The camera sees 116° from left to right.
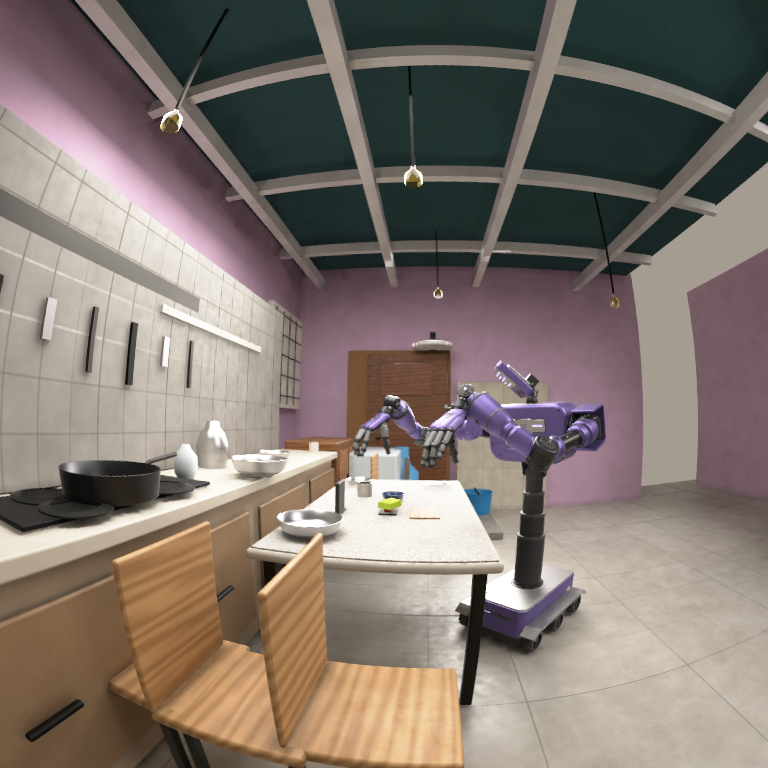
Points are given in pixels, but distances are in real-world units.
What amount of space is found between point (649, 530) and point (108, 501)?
4658 mm

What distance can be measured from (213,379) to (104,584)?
1.869 m

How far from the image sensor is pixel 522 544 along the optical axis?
6.407ft

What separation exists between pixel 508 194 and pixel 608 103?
122.6cm

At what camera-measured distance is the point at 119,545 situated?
87.7cm

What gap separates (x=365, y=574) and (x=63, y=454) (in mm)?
2394

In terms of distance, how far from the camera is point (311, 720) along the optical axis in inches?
27.50

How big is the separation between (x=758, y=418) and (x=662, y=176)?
398.8 cm

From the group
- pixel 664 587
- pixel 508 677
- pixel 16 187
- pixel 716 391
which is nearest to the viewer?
pixel 16 187

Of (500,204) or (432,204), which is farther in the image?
(432,204)

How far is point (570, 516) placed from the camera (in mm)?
4291

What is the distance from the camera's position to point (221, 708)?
68.5 centimetres

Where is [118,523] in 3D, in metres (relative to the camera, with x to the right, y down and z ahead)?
(-0.770, 0.405, 0.856)

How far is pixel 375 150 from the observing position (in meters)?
2.827

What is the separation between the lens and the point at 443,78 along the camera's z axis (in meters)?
1.965

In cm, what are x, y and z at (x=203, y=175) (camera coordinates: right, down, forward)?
(-160.1, -184.9, 273.6)

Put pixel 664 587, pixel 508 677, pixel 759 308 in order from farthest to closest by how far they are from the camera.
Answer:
pixel 759 308 → pixel 664 587 → pixel 508 677

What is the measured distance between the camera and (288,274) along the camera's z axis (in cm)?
507.1

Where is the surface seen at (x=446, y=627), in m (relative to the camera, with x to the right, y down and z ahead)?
(0.380, 1.482, 1.951)

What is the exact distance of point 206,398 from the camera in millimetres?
2385

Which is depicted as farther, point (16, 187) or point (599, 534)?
point (599, 534)

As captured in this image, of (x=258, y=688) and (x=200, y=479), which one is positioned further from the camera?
(x=200, y=479)

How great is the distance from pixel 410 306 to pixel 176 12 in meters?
4.651
